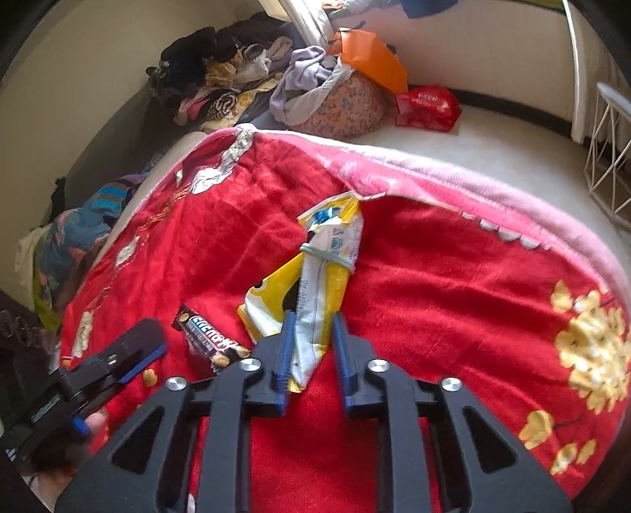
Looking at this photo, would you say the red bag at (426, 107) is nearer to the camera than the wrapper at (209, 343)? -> no
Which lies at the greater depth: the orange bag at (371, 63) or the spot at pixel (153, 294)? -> the orange bag at (371, 63)
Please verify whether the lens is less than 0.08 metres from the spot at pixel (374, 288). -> no
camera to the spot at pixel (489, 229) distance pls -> approximately 0.105 metres
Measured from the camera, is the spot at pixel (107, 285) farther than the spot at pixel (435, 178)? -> yes
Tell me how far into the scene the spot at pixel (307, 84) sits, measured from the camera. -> approximately 0.964 metres
